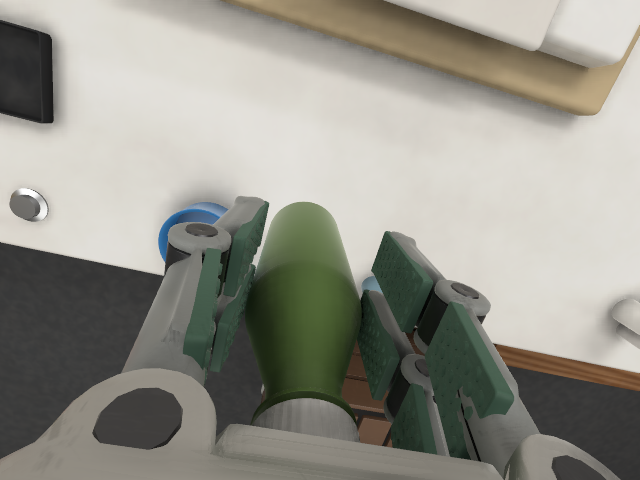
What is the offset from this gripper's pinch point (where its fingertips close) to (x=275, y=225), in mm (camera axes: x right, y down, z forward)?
(-26, -27, 69)

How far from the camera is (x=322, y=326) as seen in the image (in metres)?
0.108

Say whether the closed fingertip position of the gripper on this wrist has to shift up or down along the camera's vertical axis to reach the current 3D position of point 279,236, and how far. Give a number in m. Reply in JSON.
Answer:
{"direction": "up", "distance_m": 0.020}

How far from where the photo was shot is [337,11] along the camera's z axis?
1.342 ft

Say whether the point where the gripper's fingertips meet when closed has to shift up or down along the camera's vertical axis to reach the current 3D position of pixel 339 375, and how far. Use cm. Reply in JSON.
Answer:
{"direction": "down", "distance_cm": 2.5}

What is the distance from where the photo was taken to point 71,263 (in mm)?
1386

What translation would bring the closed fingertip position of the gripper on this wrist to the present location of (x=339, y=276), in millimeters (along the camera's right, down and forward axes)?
(10, -3, 4)

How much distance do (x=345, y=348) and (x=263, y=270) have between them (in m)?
0.050

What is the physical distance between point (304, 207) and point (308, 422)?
0.496 ft

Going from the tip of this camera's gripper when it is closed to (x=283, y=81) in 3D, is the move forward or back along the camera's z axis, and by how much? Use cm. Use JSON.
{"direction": "forward", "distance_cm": 34.3}

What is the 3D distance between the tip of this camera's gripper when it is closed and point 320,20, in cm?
41.8

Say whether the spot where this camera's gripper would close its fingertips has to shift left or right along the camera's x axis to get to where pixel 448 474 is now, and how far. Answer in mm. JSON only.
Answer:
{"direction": "right", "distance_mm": 19}

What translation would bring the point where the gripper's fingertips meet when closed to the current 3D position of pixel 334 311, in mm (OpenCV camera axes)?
(8, 8, -12)

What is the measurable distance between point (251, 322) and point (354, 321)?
40 millimetres

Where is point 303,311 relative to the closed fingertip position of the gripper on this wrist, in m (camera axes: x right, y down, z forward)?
(-0.004, 0.007, -0.016)

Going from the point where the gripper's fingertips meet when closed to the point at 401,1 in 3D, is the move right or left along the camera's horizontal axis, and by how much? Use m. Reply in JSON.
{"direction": "right", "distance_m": 0.094}

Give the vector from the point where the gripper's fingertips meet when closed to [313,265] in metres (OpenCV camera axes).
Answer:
(-0.001, -0.008, 0.002)

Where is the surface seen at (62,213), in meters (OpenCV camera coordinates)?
(-0.430, -0.044, 0.527)

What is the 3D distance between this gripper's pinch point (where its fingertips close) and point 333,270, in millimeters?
11

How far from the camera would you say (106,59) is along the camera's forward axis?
0.451 m
